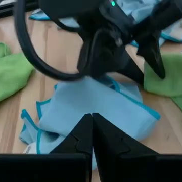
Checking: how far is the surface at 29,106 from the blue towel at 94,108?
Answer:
13.4 cm
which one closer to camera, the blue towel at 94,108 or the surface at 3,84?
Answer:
Looks like the blue towel at 94,108.
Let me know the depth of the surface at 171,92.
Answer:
I'd say 25.9 cm.
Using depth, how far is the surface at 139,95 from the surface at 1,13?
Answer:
About 57.0 cm apart.
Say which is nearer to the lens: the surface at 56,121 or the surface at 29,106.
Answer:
The surface at 56,121.
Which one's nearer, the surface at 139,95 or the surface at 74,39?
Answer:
Should be the surface at 139,95.
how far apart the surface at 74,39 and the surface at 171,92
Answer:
Around 26.0 cm.
